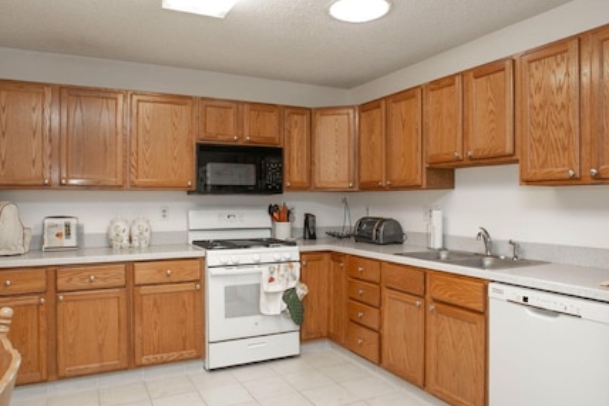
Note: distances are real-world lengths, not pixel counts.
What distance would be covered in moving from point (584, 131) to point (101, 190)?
3283 millimetres

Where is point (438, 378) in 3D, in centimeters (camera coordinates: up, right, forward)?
(-108, 82, 269)

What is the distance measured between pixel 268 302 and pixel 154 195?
1.35m

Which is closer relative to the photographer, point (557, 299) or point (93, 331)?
point (557, 299)

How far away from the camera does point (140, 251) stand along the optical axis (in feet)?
10.7

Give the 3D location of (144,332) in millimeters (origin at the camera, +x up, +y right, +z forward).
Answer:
(-940, -1166, 3115)

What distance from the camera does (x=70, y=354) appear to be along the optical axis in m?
2.91

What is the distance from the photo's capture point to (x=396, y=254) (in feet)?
10.2

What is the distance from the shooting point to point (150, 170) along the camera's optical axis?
134 inches

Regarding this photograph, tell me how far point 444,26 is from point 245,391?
281 cm

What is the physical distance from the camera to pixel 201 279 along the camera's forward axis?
3307 mm

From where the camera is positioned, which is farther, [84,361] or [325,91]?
[325,91]

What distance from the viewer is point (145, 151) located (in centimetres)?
339

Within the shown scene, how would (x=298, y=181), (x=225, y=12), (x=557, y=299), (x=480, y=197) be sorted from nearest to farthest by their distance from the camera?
(x=557, y=299) < (x=225, y=12) < (x=480, y=197) < (x=298, y=181)

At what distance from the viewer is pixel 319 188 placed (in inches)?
160

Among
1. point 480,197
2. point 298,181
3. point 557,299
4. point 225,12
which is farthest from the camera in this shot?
point 298,181

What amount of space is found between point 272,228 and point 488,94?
2230 mm

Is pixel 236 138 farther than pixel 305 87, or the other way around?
pixel 305 87

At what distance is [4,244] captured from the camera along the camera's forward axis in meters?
2.89

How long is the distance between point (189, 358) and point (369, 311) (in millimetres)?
1411

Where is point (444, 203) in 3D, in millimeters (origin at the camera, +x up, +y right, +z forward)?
(0, 1118, 3515)

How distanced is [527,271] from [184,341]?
2.37 metres

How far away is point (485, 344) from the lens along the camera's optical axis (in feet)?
7.90
